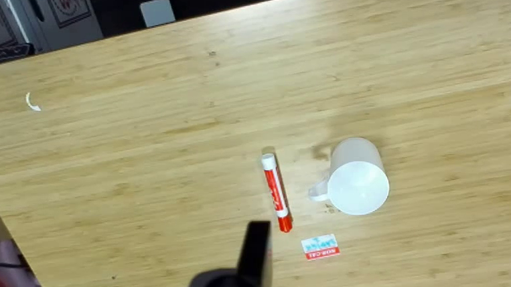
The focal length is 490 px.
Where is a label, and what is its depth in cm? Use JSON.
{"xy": [320, 246], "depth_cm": 73.0}
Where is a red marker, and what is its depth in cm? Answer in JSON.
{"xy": [270, 162], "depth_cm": 64.8}
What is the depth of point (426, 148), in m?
0.641
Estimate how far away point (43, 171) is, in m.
0.681
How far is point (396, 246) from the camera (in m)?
0.725
